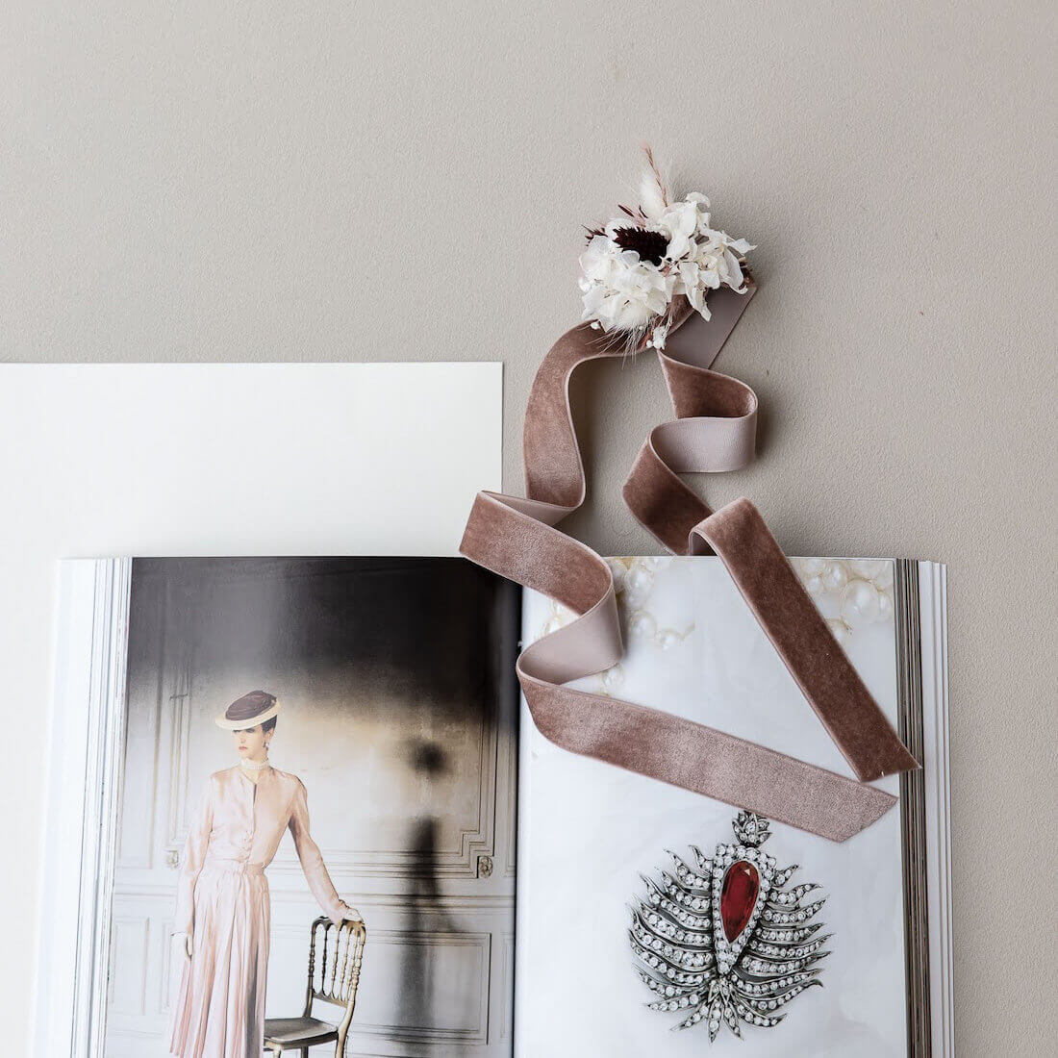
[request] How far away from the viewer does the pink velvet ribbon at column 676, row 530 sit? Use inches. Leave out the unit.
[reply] 24.5
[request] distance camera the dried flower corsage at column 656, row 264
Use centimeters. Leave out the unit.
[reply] 61.3
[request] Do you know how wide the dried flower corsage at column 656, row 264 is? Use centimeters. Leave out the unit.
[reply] 7.7
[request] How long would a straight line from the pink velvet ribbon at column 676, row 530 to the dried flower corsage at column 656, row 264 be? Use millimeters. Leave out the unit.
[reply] 132
